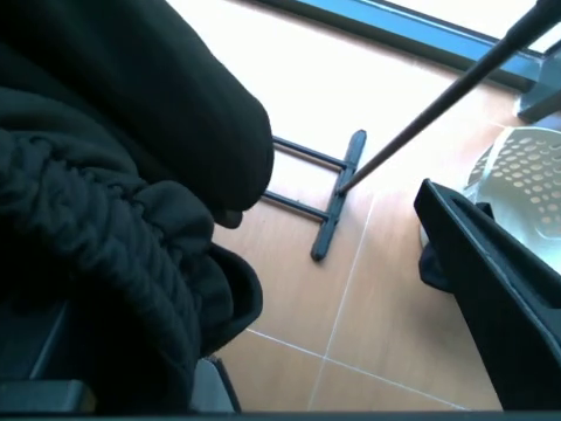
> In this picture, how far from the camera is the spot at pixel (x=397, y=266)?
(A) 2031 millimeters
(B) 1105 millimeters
(B) 1105 millimeters
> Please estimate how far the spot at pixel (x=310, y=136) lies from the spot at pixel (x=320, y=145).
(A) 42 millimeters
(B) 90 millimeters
(A) 42 millimeters
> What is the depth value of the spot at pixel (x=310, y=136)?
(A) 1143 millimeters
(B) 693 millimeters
(A) 1143 millimeters
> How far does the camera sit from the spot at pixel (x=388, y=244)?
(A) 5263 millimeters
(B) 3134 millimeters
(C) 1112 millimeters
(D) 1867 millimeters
(C) 1112 millimeters
